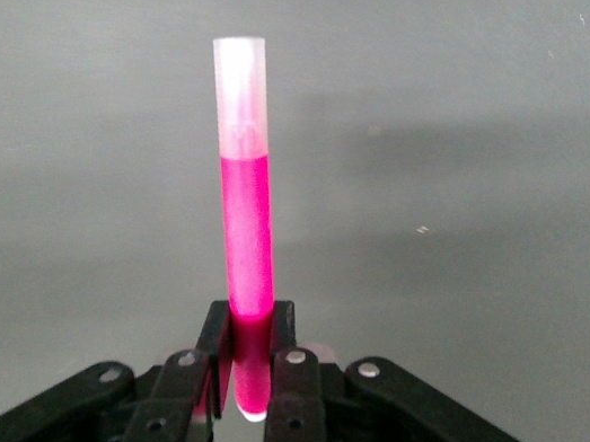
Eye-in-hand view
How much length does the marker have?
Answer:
126 mm
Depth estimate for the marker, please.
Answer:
138 mm
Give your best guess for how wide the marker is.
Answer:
16 mm
